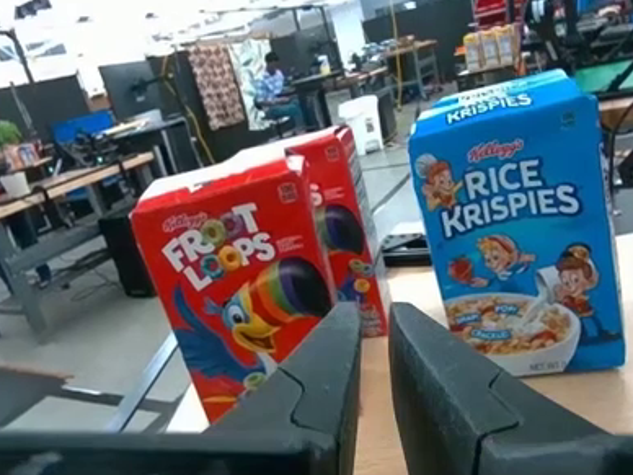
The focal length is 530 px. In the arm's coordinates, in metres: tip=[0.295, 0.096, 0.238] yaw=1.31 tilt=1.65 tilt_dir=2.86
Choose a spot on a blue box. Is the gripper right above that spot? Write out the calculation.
Blue box: pixel (516, 217)
Going straight down, the gripper lands: below the picture
Offset right in the picture ≈ 0.063 m
Offset up in the picture ≈ 0.113 m
Picture right, in the arm's axes = (cos(yaw), sin(yaw)) = (cos(1.31), sin(1.31)) = (0.258, 0.966)
Picture up, in the arm's axes = (-sin(yaw), cos(yaw)) = (-0.966, 0.258)
Move = offset right × picture right + offset up × picture up = 0.063 × (0.258, 0.966) + 0.113 × (-0.966, 0.258) = (-0.093, 0.090) m
Goal = tip + move = (0.295, 0.096) + (-0.093, 0.090) = (0.202, 0.186) m
Length of the move = √((-0.093)² + 0.090²) = 0.129 m
Lined up (within 0.02 m)? 0.129 ≥ 0.02, so no
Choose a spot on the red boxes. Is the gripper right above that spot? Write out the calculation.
Red boxes: pixel (271, 271)
Going straight down, the gripper lands: below the picture
Offset right in the picture ≈ -0.042 m
Offset up in the picture ≈ 0.109 m
Picture right, in the arm's axes = (cos(yaw), sin(yaw)) = (cos(1.31), sin(1.31)) = (0.258, 0.966)
Picture up, in the arm's axes = (-sin(yaw), cos(yaw)) = (-0.966, 0.258)
Move = offset right × picture right + offset up × picture up = -0.042 × (0.258, 0.966) + 0.109 × (-0.966, 0.258) = (-0.116, -0.012) m
Goal = tip + move = (0.295, 0.096) + (-0.116, -0.012) = (0.179, 0.084) m
Length of the move = √((-0.116)² + (-0.012)²) = 0.117 m
Lined up (within 0.02 m)? 0.117 ≥ 0.02, so no
